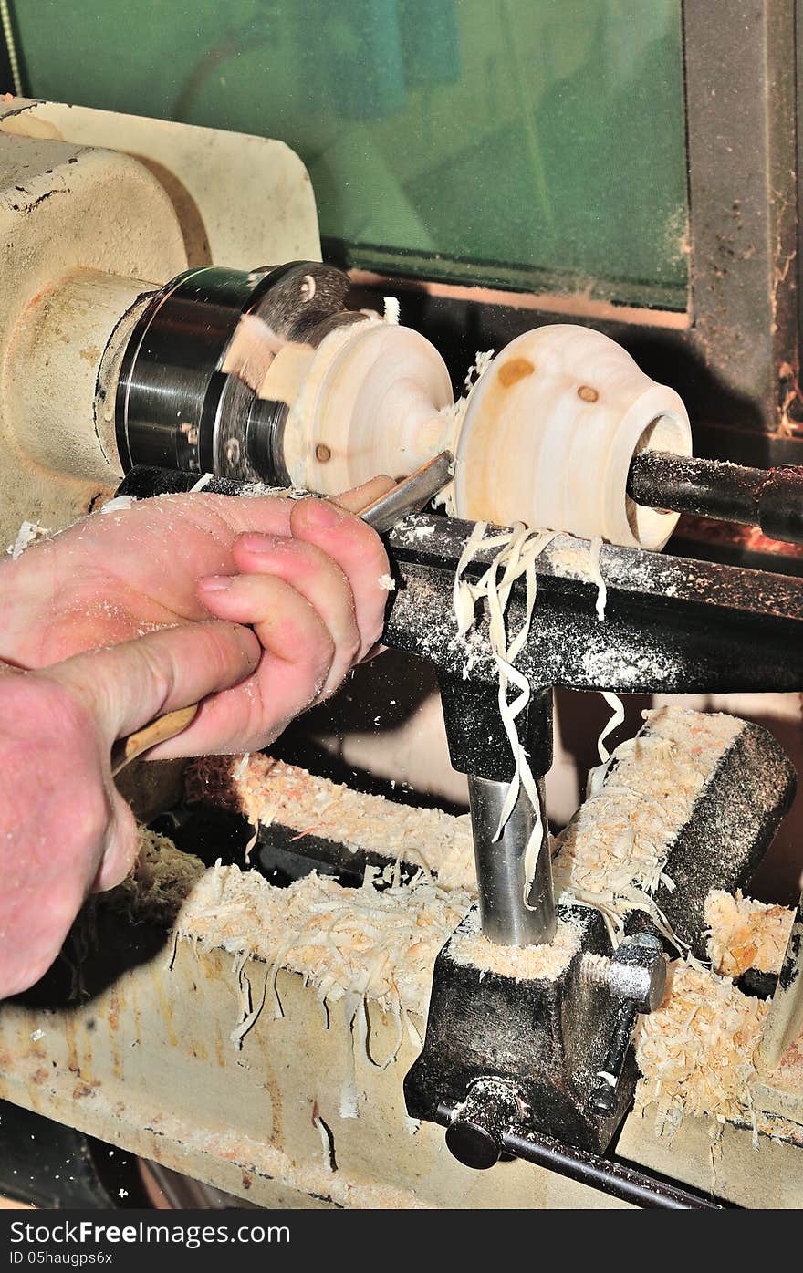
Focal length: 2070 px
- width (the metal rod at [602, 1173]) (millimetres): 10
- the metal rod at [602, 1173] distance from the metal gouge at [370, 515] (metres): 0.235
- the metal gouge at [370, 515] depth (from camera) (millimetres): 712
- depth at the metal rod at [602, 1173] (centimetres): 68.7
